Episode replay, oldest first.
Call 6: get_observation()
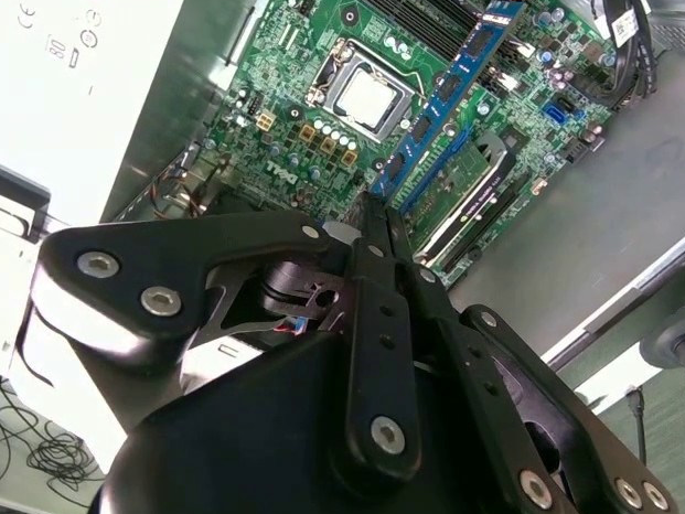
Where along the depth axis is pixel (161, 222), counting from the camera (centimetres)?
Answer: Looks like 8.9 centimetres.
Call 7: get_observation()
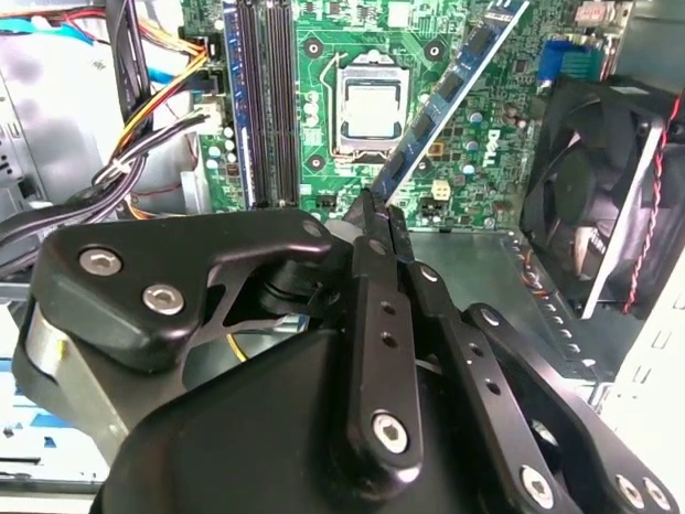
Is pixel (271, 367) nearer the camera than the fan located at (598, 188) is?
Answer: Yes.
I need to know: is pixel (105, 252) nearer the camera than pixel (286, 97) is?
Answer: Yes.
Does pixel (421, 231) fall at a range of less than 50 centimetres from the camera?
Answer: Yes.
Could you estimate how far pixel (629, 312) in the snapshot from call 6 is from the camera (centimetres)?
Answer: Approximately 21.2 centimetres.
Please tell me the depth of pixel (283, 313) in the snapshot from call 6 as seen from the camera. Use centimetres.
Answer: The depth is 11.2 centimetres.
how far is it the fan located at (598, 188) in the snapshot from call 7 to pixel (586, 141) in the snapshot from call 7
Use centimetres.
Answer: About 3.0 centimetres, straight-line.
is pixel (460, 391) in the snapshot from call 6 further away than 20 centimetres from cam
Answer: No.
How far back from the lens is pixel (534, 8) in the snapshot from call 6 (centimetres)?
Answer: The camera is 27.6 centimetres from pixel (534, 8) in the snapshot from call 6.
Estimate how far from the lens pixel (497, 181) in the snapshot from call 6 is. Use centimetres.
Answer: About 26.8 centimetres.
